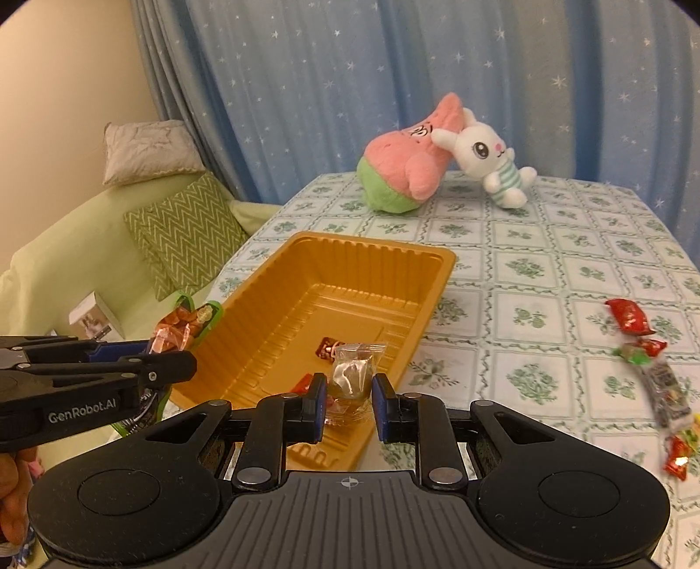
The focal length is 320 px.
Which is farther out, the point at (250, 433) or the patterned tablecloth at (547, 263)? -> The patterned tablecloth at (547, 263).
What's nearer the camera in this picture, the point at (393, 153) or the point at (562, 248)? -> The point at (562, 248).
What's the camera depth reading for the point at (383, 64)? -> Around 72.5 centimeters.
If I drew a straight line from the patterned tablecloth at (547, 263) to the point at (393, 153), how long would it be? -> Around 29.0 centimeters.
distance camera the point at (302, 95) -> Around 89.5 centimeters.
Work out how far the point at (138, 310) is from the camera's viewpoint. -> Around 109.6 centimeters.
